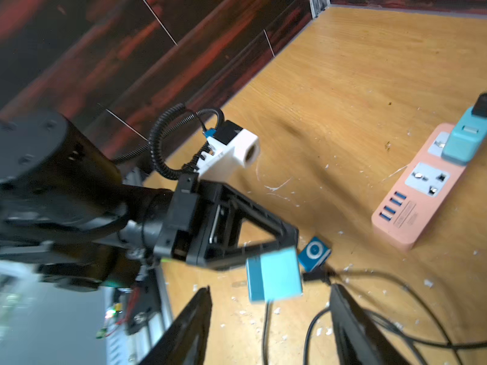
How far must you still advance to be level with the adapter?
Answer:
approximately 4.6 centimeters
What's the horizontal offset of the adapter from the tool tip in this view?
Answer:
right by 0.7 centimeters
